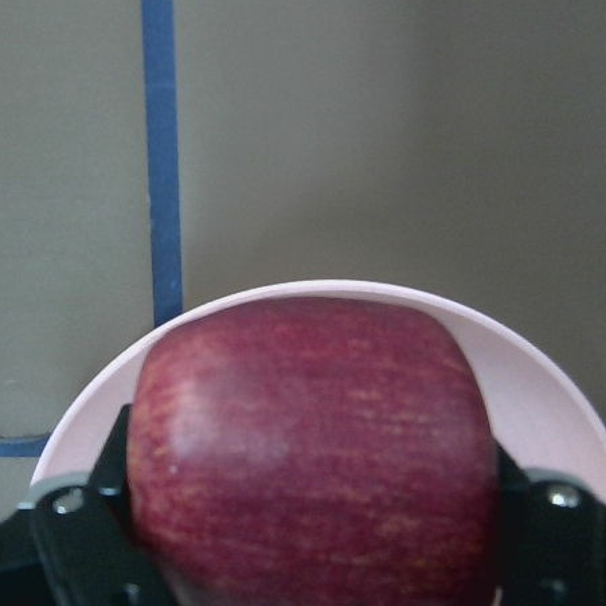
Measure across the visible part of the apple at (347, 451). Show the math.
True size ≈ 7.0 cm
Opposite edges: (128, 451), (495, 451)
Apparent size = 495 - 128 = 367 px
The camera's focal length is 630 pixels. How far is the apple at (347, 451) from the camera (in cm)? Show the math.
Distance = focal length · true size / apparent size = 630 · 7.0 / 367 = 12.0 cm
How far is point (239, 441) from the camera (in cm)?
11.3
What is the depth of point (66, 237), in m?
0.21
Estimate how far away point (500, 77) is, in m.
0.20
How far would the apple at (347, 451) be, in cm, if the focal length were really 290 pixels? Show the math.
Distance = focal length · true size / apparent size = 290 · 7.0 / 367 = 5.5 cm
